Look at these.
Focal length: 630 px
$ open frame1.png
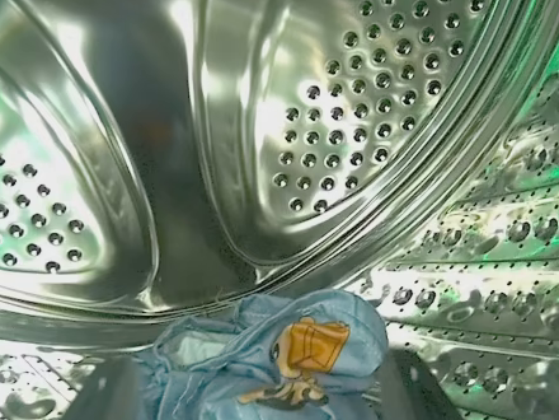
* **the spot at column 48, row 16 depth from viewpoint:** 0.323 m
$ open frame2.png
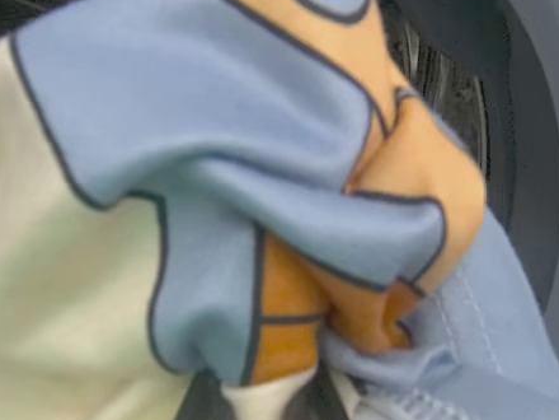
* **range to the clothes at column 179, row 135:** 0.075 m
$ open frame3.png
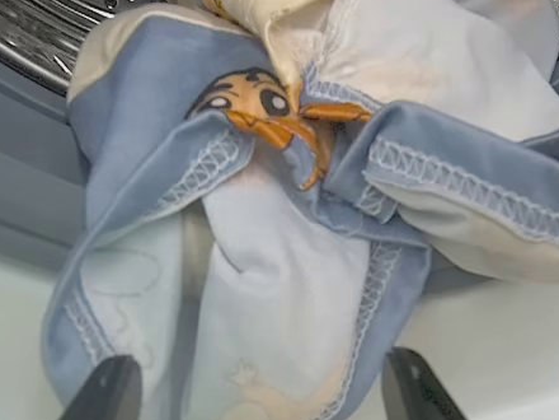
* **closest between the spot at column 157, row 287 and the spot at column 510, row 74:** the spot at column 157, row 287
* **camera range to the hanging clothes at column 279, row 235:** 0.144 m
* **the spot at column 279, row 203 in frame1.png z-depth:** 0.412 m
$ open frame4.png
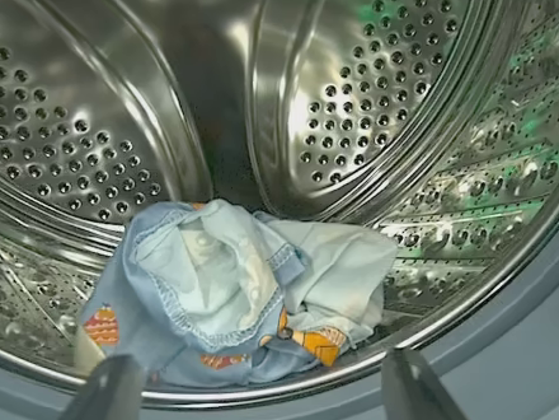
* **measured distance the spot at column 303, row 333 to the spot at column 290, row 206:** 0.275 m
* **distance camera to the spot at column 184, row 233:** 0.281 m
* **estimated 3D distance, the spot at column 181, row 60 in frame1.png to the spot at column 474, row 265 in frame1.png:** 0.195 m
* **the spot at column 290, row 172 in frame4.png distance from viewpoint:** 0.552 m
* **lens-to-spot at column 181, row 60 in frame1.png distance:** 0.343 m
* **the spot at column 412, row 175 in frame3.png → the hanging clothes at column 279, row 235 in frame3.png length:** 0.034 m
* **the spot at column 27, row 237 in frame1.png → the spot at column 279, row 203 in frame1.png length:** 0.160 m
